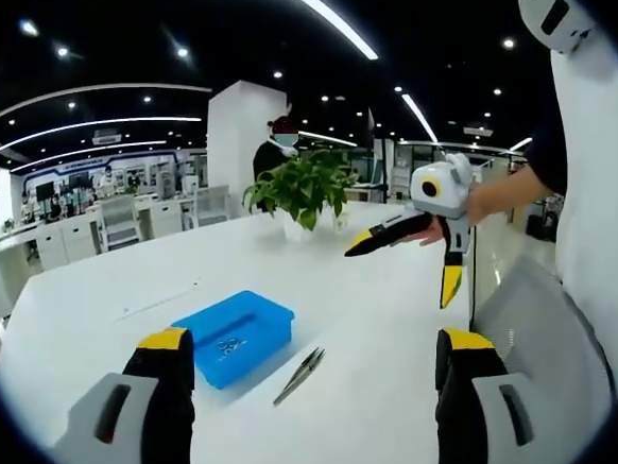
Find the depth of the point at (414, 355). (Unit: millimetres) Answer in a sentence. Answer: As far as I can tell, the point at (414, 355) is 276 millimeters from the camera.
If I'm looking through this camera, how far away is the point at (190, 85)? (Unit: millimetres) Answer in a sentence. Answer: The depth at the point at (190, 85) is 2884 millimeters.
Give an estimate of the distance between the point at (247, 182) and the point at (357, 342). (Unit: millimetres) Answer in a sentence. Answer: The actual distance between the point at (247, 182) and the point at (357, 342) is close to 3164 millimeters.
Depth estimate for the point at (361, 410), please. (Unit: millimetres) Answer in a sentence. Answer: Seen from the camera, the point at (361, 410) lies at a depth of 197 millimeters.
The point at (357, 342) vs the point at (226, 147): is the first one nearer the camera? Answer yes or no. Answer: Yes
